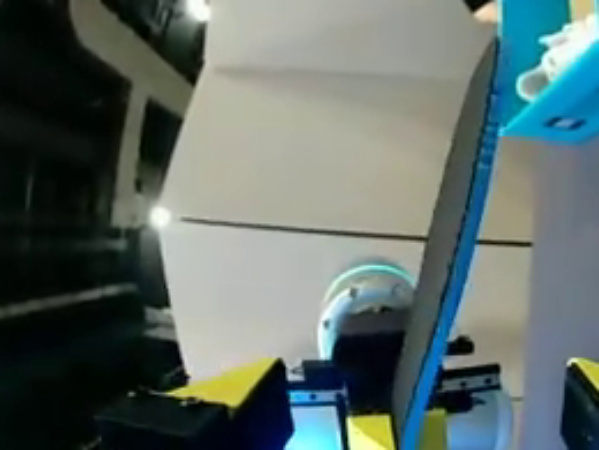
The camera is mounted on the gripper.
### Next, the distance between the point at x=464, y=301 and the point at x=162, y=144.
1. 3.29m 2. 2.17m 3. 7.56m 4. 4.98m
4

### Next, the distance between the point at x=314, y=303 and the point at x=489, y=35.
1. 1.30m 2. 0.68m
1

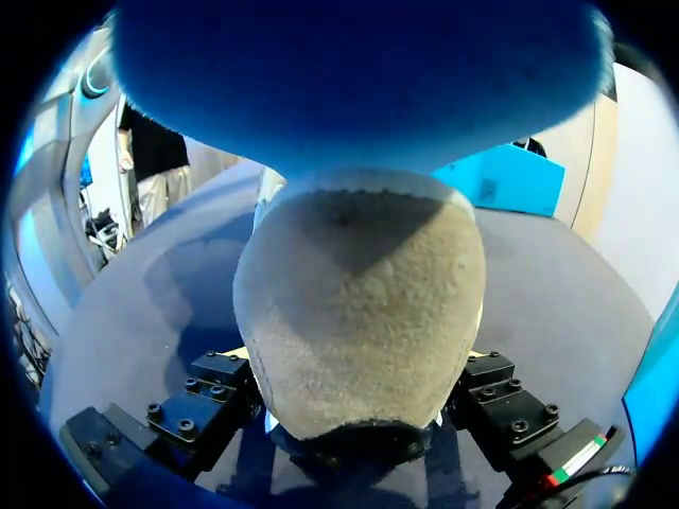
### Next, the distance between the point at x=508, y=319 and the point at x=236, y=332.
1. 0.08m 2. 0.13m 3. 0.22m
3

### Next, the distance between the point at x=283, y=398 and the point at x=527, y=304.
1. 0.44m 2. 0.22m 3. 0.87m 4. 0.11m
2

